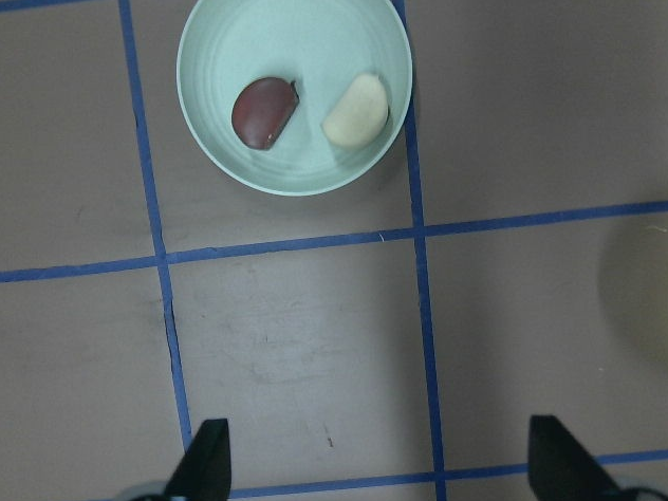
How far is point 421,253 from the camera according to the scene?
45.5cm

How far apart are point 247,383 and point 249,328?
54 millimetres

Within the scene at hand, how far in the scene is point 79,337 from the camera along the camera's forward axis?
0.472 meters

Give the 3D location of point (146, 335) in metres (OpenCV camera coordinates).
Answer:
(-0.180, 0.082, 0.470)

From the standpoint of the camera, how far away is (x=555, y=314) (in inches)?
18.02

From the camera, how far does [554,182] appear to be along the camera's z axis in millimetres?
445

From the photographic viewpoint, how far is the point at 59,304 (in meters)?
0.469

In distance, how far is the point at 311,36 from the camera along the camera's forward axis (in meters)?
0.433

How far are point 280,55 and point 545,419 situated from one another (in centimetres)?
38.4

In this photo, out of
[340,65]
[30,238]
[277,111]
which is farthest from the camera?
[30,238]

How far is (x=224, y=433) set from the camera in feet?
0.458

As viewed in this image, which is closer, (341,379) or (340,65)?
(340,65)

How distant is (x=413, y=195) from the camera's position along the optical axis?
0.449 m

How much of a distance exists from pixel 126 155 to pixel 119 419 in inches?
10.01

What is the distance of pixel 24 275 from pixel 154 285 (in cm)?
12.5

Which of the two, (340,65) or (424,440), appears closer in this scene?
(340,65)

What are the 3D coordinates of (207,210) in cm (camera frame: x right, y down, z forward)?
(-11.7, -3.7, 45.6)

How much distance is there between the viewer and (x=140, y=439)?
482mm

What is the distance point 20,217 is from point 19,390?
0.558 feet

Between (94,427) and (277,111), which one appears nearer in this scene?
(277,111)

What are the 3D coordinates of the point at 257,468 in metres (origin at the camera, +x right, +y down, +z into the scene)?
(-0.075, 0.215, 0.482)

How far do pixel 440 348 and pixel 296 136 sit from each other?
23.8 centimetres

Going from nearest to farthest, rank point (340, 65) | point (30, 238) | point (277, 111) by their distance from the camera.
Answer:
point (277, 111)
point (340, 65)
point (30, 238)
